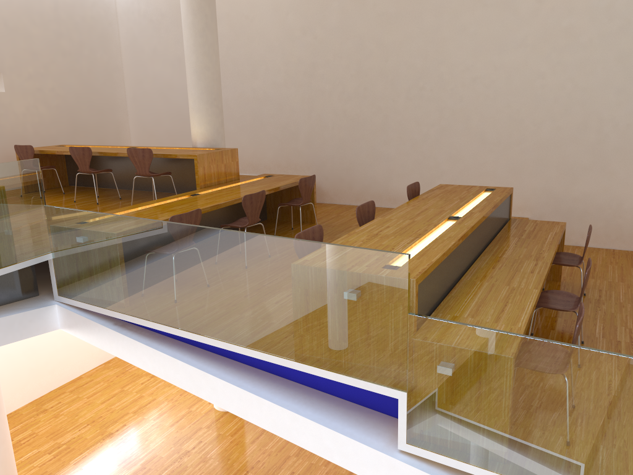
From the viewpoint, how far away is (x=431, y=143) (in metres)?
7.33

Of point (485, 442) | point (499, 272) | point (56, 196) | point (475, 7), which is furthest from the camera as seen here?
point (56, 196)

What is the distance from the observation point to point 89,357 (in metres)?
9.52

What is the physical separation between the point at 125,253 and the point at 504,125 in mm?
4943

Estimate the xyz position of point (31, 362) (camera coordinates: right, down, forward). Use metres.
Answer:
(-4.44, 1.95, 8.53)

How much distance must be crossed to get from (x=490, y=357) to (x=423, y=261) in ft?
2.46

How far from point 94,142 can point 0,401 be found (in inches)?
181

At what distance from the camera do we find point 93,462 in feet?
23.3

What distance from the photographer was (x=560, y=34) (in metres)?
6.33

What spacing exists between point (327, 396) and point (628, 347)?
232 centimetres

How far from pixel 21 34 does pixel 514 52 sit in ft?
22.3

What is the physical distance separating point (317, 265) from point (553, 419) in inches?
55.1

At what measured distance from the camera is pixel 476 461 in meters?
2.82

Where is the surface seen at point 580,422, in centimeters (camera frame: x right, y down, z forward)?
(120, 84, 249)

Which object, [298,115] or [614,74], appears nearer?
[614,74]

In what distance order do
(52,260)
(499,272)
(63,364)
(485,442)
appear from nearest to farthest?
1. (485,442)
2. (499,272)
3. (52,260)
4. (63,364)

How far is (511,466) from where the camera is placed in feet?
8.92

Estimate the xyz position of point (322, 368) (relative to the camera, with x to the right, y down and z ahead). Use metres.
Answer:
(0.04, 0.78, 3.24)

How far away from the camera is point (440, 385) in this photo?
283 centimetres

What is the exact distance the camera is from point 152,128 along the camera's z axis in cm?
959

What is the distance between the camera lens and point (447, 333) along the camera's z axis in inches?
108

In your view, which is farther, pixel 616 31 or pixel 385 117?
pixel 385 117

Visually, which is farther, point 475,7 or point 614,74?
point 475,7
